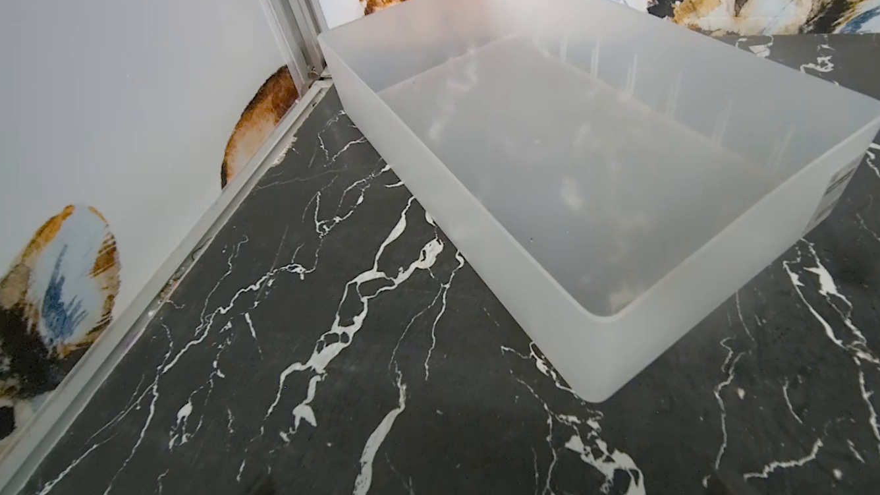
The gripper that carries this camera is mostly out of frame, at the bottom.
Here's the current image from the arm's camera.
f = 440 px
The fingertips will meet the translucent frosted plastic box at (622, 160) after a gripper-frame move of 8.1 centimeters right, 0.7 centimeters up and 20.6 centimeters forward.
